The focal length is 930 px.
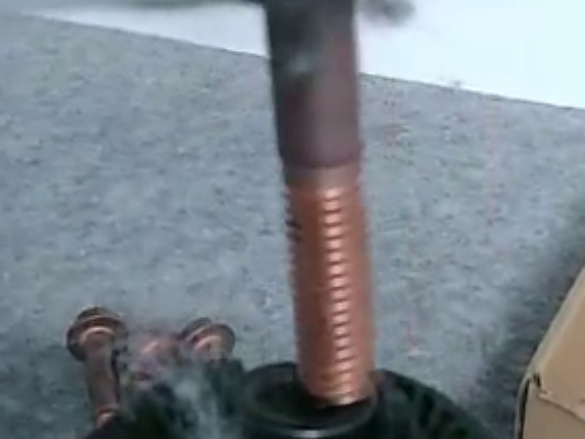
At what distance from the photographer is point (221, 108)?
0.505m

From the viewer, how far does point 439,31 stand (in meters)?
0.499

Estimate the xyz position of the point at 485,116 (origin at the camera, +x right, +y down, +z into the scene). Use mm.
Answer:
(100, -54, 476)

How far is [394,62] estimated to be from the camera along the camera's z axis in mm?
522

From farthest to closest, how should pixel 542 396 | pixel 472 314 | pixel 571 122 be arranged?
pixel 571 122 > pixel 472 314 > pixel 542 396

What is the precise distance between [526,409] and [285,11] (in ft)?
0.540

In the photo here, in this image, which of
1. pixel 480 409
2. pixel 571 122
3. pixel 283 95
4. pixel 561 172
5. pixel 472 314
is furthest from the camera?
pixel 571 122

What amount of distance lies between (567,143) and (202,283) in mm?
197

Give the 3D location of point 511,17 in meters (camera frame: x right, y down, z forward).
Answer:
(0.114, -0.105, 0.474)

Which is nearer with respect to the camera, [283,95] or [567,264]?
[283,95]

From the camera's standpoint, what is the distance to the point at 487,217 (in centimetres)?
39.4

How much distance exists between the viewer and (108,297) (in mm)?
363

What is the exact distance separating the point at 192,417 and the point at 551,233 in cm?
29.6

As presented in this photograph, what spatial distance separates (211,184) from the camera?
435 mm

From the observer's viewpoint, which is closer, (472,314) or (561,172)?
(472,314)

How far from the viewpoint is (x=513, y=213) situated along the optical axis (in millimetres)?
396

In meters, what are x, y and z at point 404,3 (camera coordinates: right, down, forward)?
(0.061, -0.118, 0.501)

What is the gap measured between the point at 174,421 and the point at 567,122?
0.392 meters

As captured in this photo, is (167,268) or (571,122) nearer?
(167,268)

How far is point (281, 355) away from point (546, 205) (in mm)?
146

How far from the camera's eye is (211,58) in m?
0.565

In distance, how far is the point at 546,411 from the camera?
0.762 feet

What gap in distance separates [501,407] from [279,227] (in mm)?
137
